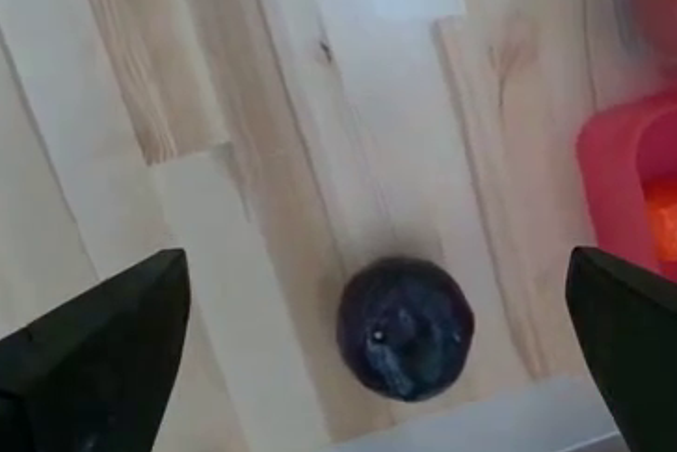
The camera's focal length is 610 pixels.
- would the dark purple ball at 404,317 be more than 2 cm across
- Yes
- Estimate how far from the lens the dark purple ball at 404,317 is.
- 27.0 cm
